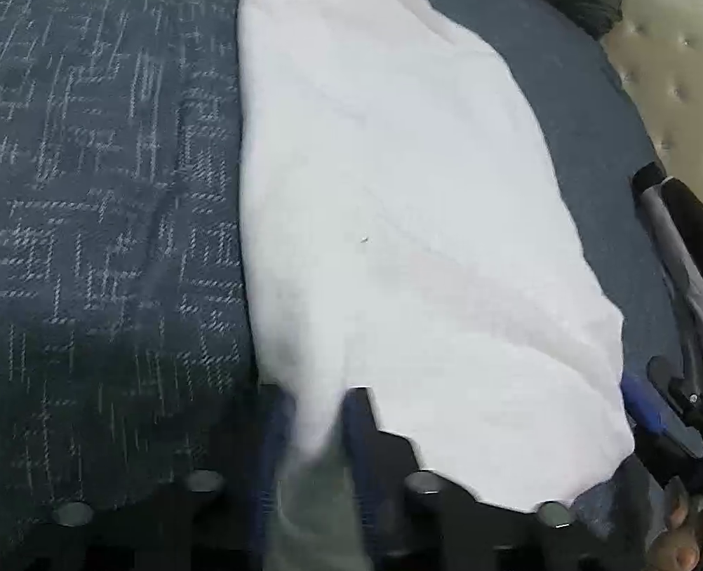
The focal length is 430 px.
How far away from the viewer does pixel (581,142) sit in m?
0.421m

From the camera's point of view, is pixel (200,505) or pixel (313,433) farther away?
pixel (313,433)

From the camera's point of view, is pixel (102,36) or pixel (457,172) farther away?
pixel (457,172)

What's the length of the vector from pixel (313,433) to pixel (581,142) in m?
0.461m

Pixel (323,321) — depth in m?
0.122m

Distance of pixel (102,36) relative to pixel (457,172) in m?
0.165m

What's the distance from my viewpoint to pixel (276,113) in m?
0.142m

